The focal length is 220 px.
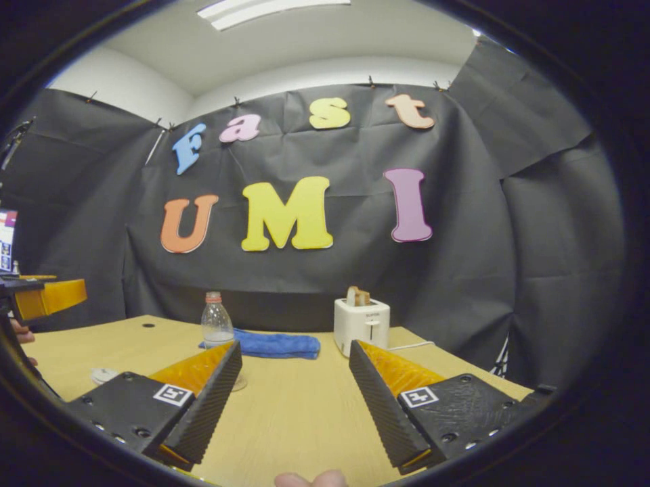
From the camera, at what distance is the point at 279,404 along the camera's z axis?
0.30 metres

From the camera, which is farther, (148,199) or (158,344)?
(148,199)

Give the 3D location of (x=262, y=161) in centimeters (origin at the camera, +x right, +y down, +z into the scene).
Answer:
(-28.3, -43.7, 91.6)

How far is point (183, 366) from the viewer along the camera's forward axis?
0.269ft

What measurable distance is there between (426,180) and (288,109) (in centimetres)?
85.8

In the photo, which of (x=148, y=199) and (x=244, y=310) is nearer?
(x=244, y=310)

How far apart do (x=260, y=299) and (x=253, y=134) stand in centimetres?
94.7

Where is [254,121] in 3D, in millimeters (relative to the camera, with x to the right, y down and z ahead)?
(-381, -806, 1012)

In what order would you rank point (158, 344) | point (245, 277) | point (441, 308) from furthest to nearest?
point (245, 277) > point (441, 308) > point (158, 344)

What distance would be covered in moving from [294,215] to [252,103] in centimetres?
100.0

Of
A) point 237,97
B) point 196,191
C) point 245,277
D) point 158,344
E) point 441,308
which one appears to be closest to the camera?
point 158,344

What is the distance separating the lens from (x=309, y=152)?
89.7cm

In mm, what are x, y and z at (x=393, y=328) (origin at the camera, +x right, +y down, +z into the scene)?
(274, 369, 756)

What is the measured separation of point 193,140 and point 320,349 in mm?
1477

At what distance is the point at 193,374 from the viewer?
0.08 meters

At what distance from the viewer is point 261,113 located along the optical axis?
1.03 m

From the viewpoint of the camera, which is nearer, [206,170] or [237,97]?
[206,170]

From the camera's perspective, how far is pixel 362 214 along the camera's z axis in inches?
30.51

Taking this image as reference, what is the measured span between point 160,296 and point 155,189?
29.65 inches

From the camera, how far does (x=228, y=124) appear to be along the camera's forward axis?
1043 millimetres

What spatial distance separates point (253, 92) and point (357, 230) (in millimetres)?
1509

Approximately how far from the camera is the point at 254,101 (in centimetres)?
106.4

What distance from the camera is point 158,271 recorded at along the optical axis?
83.1 centimetres
